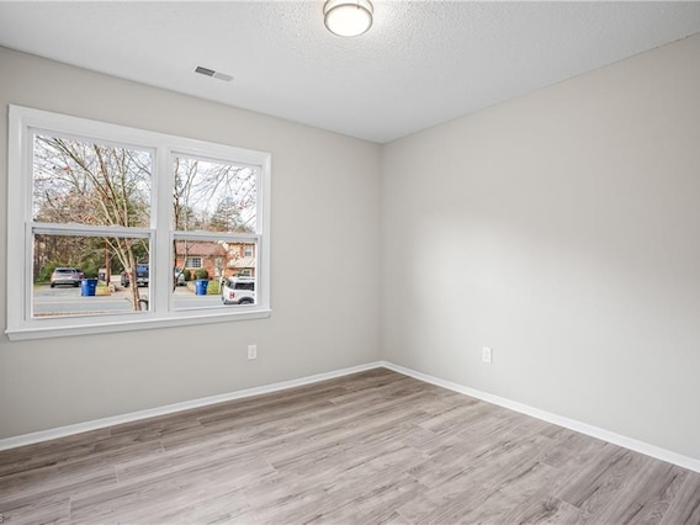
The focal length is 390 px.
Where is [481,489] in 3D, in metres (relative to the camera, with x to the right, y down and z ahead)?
(0.71, 1.24, 2.13)

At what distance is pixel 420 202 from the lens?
4096 millimetres

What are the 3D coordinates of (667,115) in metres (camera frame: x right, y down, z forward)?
(1.98, -0.92, 2.45)

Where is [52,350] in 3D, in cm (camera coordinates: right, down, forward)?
(-205, 61, 265)

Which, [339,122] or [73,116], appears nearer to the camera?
[73,116]

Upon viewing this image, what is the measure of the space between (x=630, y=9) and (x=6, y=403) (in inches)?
173

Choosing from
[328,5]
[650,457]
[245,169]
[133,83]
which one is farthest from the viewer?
[245,169]

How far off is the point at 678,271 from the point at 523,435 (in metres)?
1.46

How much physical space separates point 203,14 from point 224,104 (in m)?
1.27

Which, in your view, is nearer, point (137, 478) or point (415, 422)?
point (137, 478)

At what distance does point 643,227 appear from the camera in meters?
2.56

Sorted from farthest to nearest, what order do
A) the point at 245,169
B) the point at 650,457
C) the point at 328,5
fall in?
1. the point at 245,169
2. the point at 650,457
3. the point at 328,5

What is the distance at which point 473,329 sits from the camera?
3582mm

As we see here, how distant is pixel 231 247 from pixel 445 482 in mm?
2536

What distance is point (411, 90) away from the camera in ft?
10.3

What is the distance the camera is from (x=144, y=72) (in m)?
2.82

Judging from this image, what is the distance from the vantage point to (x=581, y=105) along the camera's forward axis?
2.85 m

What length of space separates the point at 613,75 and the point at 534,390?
2366 mm

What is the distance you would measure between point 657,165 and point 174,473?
3.50m

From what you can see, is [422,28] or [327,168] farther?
[327,168]

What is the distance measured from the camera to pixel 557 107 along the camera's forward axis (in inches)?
117

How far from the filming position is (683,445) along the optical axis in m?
2.40

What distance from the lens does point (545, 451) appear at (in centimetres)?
255
